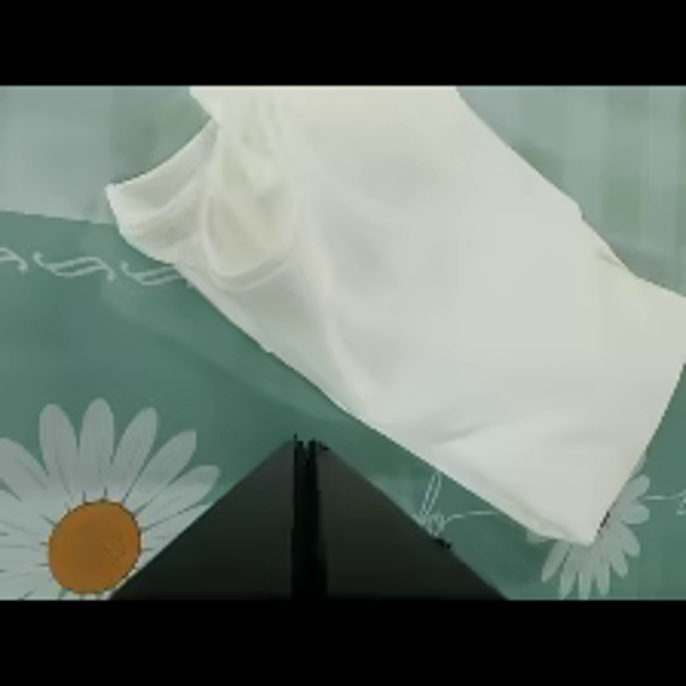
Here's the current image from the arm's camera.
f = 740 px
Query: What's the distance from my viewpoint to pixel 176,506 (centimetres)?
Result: 32
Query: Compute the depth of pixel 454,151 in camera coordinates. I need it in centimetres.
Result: 38
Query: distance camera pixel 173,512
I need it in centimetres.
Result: 32
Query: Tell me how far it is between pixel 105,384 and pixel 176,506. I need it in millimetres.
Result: 61
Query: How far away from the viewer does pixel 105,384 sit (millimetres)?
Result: 302
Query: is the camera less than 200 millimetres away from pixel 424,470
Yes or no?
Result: no
